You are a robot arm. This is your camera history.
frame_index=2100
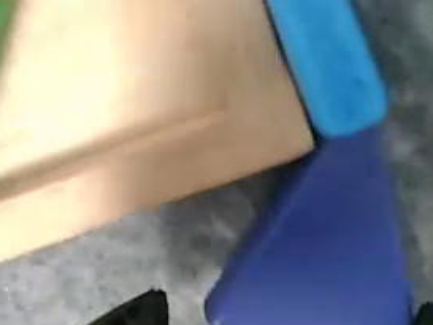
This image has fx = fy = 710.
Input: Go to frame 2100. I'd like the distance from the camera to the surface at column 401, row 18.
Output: I'd estimate 11.2 centimeters.
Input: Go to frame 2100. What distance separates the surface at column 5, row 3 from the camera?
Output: Around 10.8 centimeters.
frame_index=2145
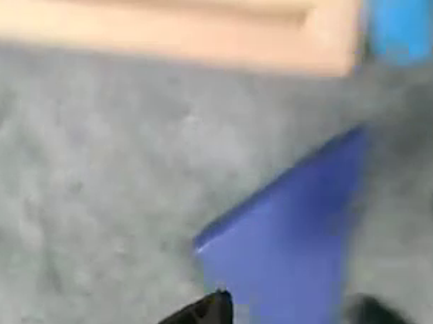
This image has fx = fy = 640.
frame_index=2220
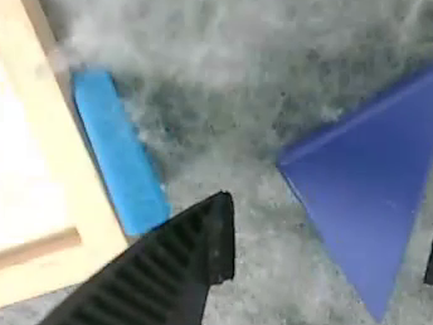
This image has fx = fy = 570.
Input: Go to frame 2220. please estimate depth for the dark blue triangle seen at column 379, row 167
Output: 12.9 centimeters.
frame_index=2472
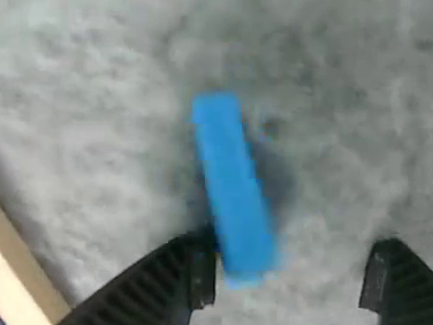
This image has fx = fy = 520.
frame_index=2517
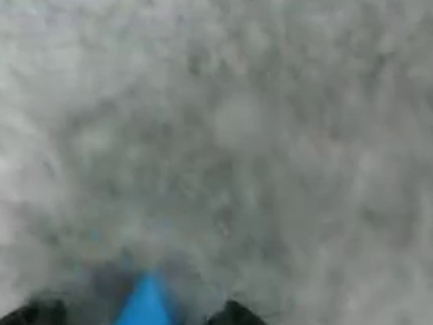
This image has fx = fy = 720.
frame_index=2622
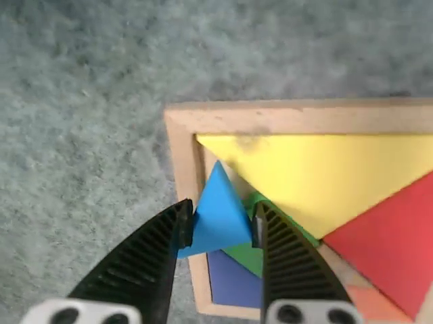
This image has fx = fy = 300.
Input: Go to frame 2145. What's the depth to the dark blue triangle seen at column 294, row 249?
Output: Roughly 14.8 centimeters.
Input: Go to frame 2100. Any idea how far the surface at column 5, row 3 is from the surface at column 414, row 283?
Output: About 8.3 centimeters, straight-line.
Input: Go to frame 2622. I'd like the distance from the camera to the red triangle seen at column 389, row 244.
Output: Roughly 13.3 centimeters.
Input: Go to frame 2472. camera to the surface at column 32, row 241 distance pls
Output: That's 12.5 centimeters.
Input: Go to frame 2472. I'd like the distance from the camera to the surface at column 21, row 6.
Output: Looks like 10.1 centimeters.
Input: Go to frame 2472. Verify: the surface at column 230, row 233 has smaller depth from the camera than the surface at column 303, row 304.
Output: yes
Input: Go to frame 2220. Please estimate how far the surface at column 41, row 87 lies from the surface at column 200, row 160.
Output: About 4.0 centimeters apart.
